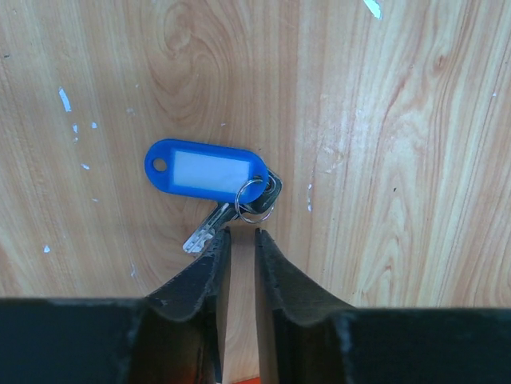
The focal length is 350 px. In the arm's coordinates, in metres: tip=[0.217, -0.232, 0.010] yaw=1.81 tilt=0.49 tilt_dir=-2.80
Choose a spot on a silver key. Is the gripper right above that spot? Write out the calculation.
Silver key: at (224, 214)
Spot straight below the gripper: (243, 233)
Error right in the picture ≈ -0.008 m
Error up in the picture ≈ 0.011 m
Picture right, in the arm's axes = (cos(yaw), sin(yaw)) = (cos(1.81), sin(1.81)) = (-0.237, 0.972)
Picture up, in the arm's axes = (-sin(yaw), cos(yaw)) = (-0.972, -0.237)
Move = error right × picture right + error up × picture up = -0.008 × (-0.237, 0.972) + 0.011 × (-0.972, -0.237) = (-0.009, -0.010) m
New position = tip + move = (0.217, -0.232) + (-0.009, -0.010) = (0.208, -0.242) m
Distance to move = √((-0.009)² + (-0.010)²) = 0.013 m
Lined up (within 0.02 m)? 0.013 < 0.02, so yes
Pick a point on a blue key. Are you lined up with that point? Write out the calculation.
Blue key: at (194, 170)
Spot straight below the gripper: (243, 233)
Error right in the picture ≈ -0.019 m
Error up in the picture ≈ 0.031 m
Picture right, in the arm's axes = (cos(yaw), sin(yaw)) = (cos(1.81), sin(1.81)) = (-0.237, 0.972)
Picture up, in the arm's axes = (-sin(yaw), cos(yaw)) = (-0.972, -0.237)
Move = error right × picture right + error up × picture up = -0.019 × (-0.237, 0.972) + 0.031 × (-0.972, -0.237) = (-0.026, -0.026) m
New position = tip + move = (0.217, -0.232) + (-0.026, -0.026) = (0.191, -0.258) m
Distance to move = √((-0.026)² + (-0.026)²) = 0.037 m
Lined up (within 0.02 m)? 0.037 ≥ 0.02, so no
